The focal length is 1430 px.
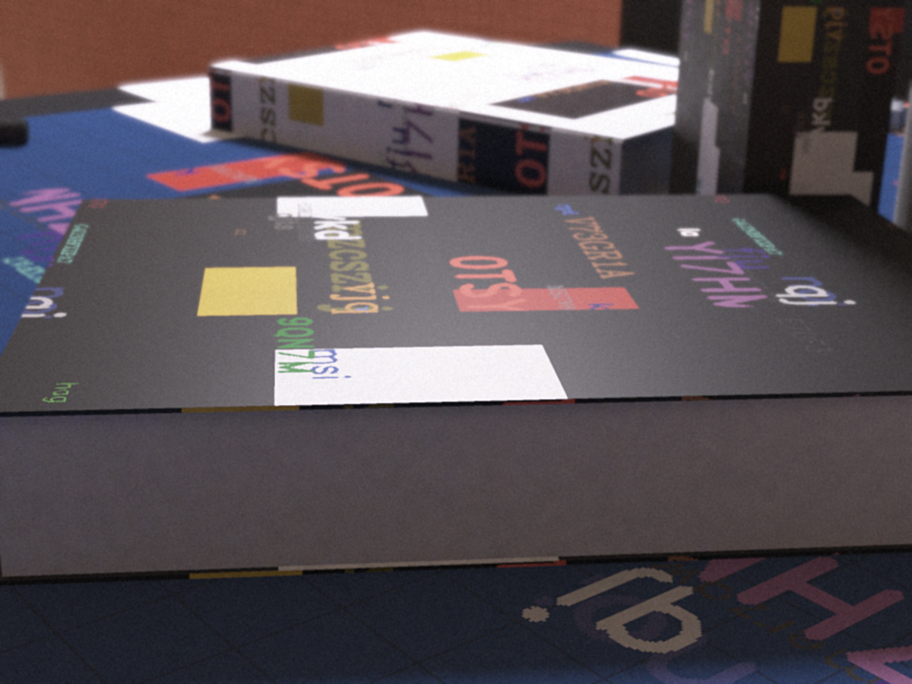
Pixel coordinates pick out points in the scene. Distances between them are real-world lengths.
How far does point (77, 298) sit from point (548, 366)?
100 millimetres

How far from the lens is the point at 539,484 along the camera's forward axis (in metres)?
0.26

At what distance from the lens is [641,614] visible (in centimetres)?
24.4

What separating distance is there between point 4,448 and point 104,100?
1.469ft

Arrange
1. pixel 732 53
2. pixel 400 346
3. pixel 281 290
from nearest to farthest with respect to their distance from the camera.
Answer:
1. pixel 400 346
2. pixel 281 290
3. pixel 732 53

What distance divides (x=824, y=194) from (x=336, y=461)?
194mm

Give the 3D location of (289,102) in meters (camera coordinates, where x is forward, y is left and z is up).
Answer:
(0.574, 0.067, 0.096)

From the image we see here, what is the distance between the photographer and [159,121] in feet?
2.03

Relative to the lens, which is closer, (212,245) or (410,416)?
(410,416)

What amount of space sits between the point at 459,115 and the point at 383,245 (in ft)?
0.65

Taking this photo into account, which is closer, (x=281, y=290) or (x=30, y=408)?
(x=30, y=408)

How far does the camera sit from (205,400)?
243mm

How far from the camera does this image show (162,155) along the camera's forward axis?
1.833ft

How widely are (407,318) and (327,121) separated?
11.52 inches

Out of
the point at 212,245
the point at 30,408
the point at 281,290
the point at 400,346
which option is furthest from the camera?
the point at 212,245

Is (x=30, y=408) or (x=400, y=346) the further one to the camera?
(x=400, y=346)

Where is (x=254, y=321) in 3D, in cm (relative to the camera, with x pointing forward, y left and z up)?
(28.1, 4.0, 0.4)

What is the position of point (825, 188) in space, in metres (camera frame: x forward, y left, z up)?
(0.408, -0.106, 0.044)

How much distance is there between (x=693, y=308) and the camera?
0.968ft

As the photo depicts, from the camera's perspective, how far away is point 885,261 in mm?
330

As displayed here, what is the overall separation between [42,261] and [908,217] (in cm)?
25.6

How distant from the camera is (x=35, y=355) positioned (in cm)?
26.2

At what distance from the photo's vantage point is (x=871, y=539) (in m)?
0.27
